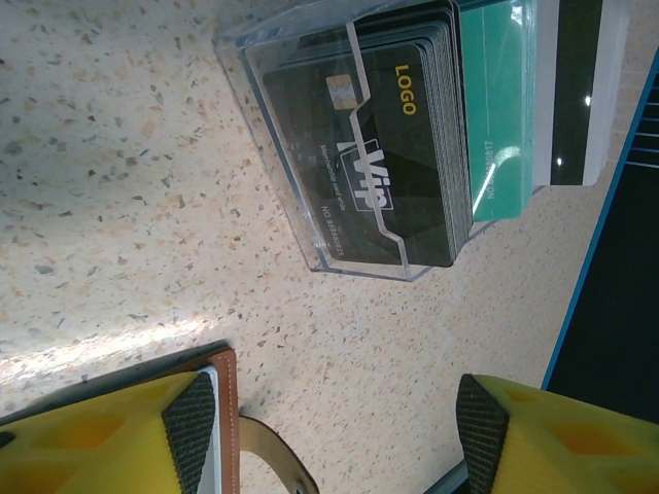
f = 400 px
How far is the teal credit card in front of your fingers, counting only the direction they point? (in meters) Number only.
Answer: 0.080
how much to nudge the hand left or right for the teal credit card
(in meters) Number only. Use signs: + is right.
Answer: 0.050
